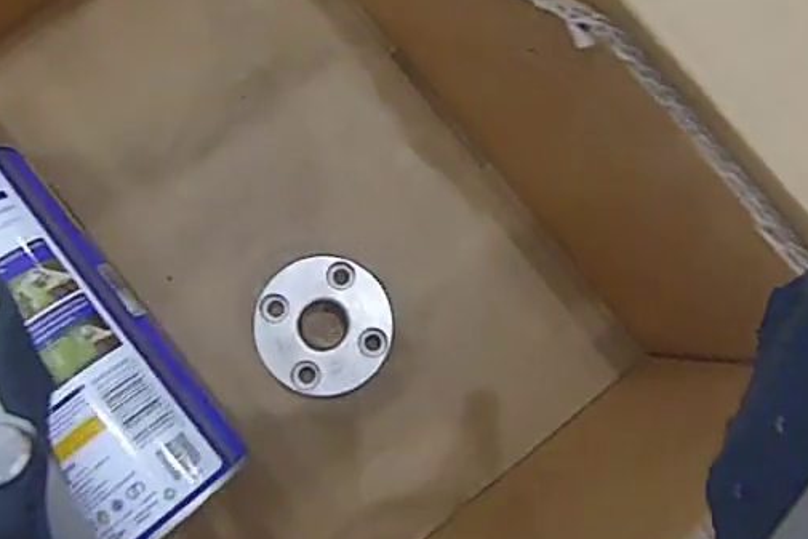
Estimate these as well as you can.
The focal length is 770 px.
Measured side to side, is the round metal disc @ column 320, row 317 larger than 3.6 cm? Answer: Yes.
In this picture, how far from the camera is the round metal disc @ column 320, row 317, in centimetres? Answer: 31.2 cm.
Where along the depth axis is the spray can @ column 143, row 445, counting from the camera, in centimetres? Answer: 25.6 cm.
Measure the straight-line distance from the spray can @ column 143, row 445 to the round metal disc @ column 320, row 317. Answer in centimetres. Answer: 8.5 cm.
